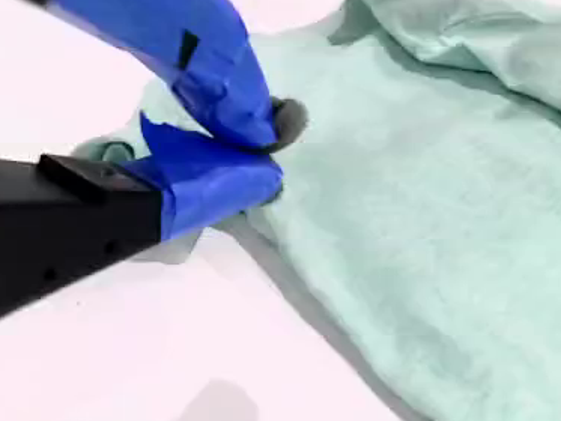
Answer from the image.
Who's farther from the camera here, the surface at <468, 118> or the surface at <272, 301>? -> surface at <468, 118>
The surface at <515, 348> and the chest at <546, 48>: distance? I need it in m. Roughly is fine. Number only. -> 0.15
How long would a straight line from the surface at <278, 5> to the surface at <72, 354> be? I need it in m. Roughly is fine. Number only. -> 0.26
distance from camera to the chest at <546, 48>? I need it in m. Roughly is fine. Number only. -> 0.23
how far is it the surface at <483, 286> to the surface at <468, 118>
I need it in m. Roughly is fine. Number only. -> 0.08
